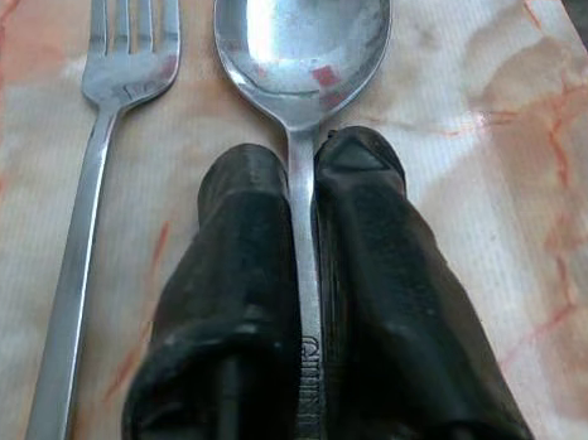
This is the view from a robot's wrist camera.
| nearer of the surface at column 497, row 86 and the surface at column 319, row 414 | the surface at column 319, row 414 |
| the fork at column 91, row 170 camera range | 11 centimeters |
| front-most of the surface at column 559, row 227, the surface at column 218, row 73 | the surface at column 559, row 227 |
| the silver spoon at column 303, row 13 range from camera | 12 centimeters |
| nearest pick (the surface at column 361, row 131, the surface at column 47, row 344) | the surface at column 47, row 344 |
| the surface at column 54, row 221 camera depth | 10 centimeters |
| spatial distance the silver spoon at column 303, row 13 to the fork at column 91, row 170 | 6 centimeters |
